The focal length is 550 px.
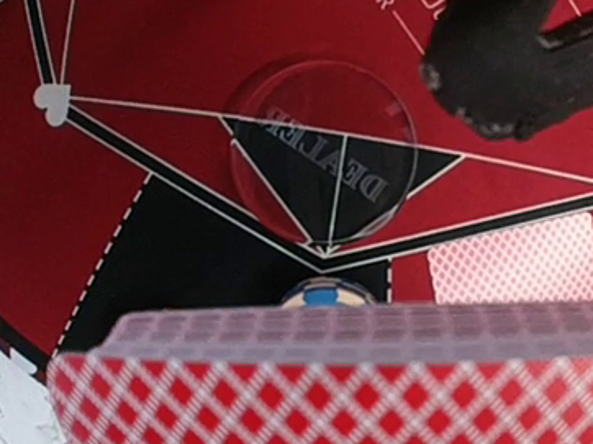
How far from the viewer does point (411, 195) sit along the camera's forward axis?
0.184m

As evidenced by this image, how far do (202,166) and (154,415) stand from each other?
146mm

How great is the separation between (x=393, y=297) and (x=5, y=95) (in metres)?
0.162

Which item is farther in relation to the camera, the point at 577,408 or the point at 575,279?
the point at 575,279

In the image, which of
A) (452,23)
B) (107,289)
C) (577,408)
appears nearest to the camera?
(577,408)

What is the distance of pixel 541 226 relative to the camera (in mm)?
183

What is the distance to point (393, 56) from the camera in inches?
6.86

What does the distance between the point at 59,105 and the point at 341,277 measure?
0.119 m

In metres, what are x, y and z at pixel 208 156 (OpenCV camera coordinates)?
(-0.030, -0.022, 0.186)

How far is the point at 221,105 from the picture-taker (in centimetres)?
18.2

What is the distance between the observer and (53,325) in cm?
20.5

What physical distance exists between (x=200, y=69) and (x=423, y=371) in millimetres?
158

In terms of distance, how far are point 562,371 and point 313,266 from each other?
15.3cm

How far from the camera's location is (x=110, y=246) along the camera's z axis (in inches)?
7.71

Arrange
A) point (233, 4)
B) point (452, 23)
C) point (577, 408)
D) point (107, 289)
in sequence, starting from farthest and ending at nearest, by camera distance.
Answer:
point (107, 289)
point (233, 4)
point (452, 23)
point (577, 408)

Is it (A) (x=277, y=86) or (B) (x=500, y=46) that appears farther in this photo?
(A) (x=277, y=86)

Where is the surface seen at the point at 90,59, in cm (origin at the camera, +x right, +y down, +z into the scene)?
(-7.4, -5.6, 18.2)

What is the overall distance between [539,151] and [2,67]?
0.649ft

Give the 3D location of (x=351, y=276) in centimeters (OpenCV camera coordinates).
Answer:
(1.9, 1.9, 19.2)

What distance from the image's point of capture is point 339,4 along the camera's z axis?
6.76 inches

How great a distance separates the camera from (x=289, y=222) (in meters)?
0.185

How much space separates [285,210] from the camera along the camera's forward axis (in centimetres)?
18.4

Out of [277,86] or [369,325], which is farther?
[277,86]
